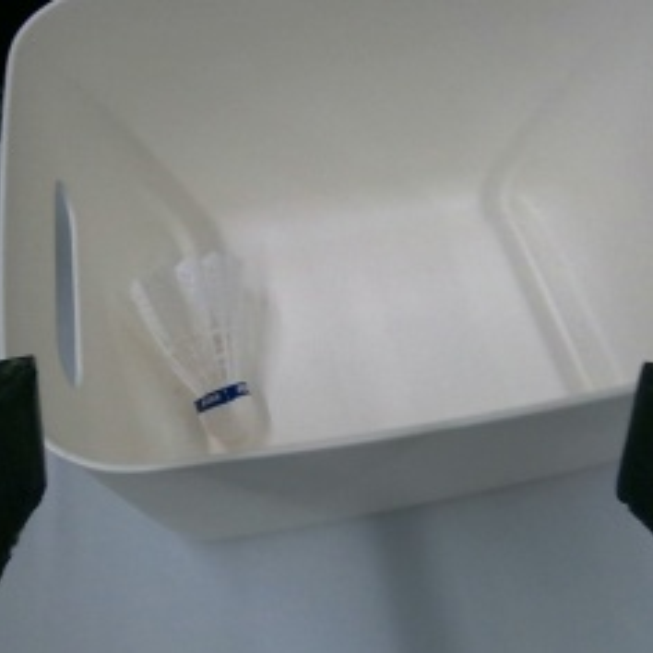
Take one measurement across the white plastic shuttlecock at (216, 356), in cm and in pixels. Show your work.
True size ~ 8.9 cm
Endpoints: (177, 265), (251, 436)
Size in the image = sqrt((251 - 177)**2 + (436 - 265)**2) = 186 px
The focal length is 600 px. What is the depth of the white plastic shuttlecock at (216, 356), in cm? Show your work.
Depth = focal length * true size / size in the image = 600 * 8.9 / 186 = 28.7 cm
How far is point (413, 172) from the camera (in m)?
0.33
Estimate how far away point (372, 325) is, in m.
0.31
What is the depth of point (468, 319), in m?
0.31
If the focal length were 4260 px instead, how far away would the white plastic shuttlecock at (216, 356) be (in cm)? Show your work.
Depth = focal length * true size / size in the image = 4260 * 8.9 / 186 = 203.8 cm
